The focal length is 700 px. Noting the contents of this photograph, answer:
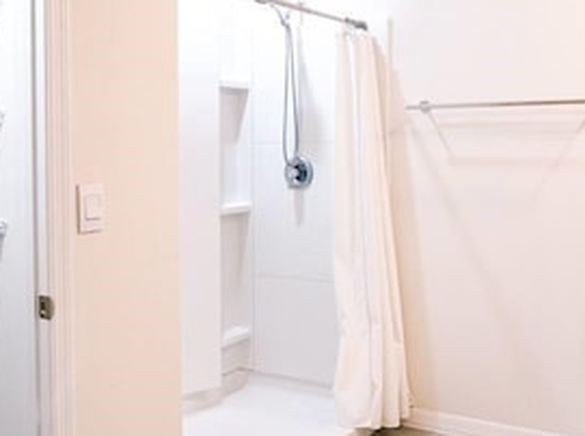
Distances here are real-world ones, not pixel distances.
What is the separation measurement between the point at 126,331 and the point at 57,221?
37 cm

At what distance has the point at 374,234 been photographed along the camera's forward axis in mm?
3001

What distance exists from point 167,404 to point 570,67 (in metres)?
1.89

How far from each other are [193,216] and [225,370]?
837 mm

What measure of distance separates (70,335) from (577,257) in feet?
6.10

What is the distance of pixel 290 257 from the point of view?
3.57 metres

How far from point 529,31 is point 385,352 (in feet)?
4.89

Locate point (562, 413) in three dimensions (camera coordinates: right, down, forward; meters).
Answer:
(1.11, 0.81, 2.75)

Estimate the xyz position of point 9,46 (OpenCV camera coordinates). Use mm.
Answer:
(-860, -548, 2403)

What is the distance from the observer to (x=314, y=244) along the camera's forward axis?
349 cm

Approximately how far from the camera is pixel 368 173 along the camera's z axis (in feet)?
9.78

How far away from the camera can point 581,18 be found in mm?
2560

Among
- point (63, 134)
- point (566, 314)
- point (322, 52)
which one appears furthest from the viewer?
point (322, 52)

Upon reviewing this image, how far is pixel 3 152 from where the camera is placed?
7.99 ft

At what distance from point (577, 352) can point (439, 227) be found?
79 centimetres

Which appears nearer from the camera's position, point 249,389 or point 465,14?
point 465,14

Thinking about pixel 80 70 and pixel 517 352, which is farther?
pixel 517 352

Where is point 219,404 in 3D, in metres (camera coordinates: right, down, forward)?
(-0.31, 0.88, 3.51)

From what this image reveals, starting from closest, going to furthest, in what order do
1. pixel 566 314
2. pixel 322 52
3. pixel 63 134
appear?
pixel 63 134, pixel 566 314, pixel 322 52

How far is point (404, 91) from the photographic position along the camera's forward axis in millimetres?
3064

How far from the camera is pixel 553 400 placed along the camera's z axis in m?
2.77

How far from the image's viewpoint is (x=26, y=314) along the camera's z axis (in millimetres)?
1819

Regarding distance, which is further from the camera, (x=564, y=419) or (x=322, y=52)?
(x=322, y=52)
